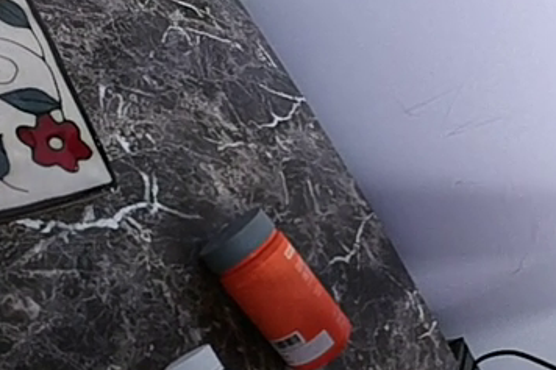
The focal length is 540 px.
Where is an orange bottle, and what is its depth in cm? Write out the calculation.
Pixel: (267, 278)
Endpoints: (249, 316), (310, 270)
Size in the image = sqrt((310 - 249)^2 + (316 - 270)^2) = 76 px
Actual size ≈ 5.0 cm
Distance = focal length * actual size / size in the image = 540 * 5.0 / 76 = 35.5 cm
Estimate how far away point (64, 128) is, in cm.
29.1
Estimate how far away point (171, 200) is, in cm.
36.5
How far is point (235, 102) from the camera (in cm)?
52.2
